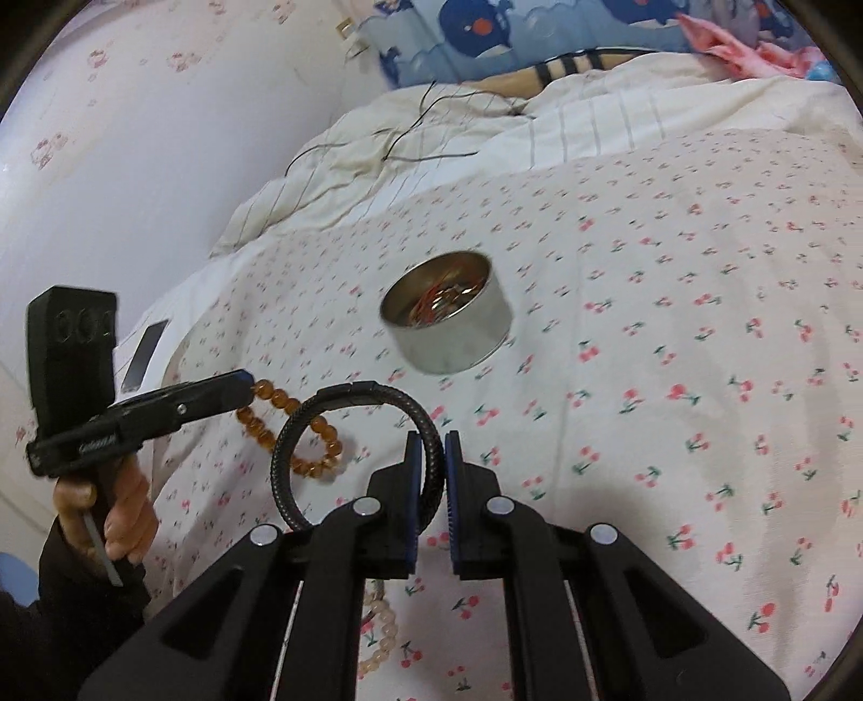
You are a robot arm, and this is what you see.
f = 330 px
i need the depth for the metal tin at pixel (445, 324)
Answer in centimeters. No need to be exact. approximately 22 cm
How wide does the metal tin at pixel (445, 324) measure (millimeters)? approximately 87 mm
